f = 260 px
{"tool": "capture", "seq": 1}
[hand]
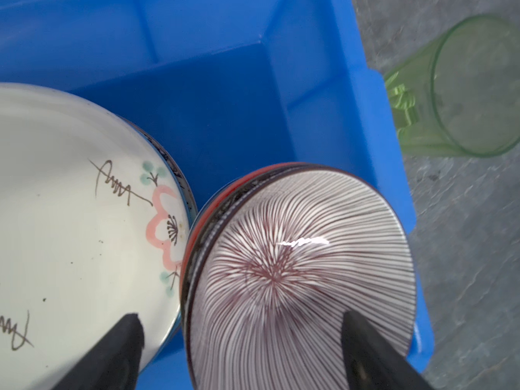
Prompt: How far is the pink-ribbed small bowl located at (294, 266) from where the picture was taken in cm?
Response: Looks like 16.7 centimetres.

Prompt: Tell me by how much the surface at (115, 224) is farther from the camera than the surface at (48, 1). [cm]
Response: The surface at (115, 224) is farther by 7.1 centimetres.

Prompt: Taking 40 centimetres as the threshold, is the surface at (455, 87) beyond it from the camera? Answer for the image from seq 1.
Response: nope

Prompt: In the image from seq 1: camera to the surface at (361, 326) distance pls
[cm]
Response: Around 9.0 centimetres.

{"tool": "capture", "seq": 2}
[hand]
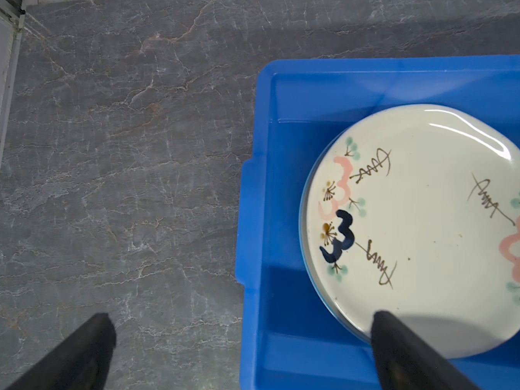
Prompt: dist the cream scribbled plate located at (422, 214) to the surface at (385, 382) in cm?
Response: Looks like 19.7 centimetres.

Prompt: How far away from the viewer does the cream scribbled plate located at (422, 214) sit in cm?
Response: 25.4 centimetres or so.

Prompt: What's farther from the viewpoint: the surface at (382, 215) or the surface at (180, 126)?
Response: I'd go with the surface at (180, 126).

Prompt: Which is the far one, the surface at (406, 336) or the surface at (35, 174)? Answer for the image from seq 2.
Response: The surface at (35, 174) lies farther out.

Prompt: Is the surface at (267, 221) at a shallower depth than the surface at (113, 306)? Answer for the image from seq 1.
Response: yep

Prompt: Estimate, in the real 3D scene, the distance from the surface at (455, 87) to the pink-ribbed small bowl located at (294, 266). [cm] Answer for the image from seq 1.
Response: Around 14.3 centimetres, point to point.

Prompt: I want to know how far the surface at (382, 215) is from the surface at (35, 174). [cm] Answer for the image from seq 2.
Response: 42.0 centimetres

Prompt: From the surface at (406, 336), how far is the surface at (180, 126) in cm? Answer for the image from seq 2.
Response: Roughly 29.6 centimetres in a straight line.

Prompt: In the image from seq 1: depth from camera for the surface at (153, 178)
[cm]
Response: Depth: 17.3 centimetres.

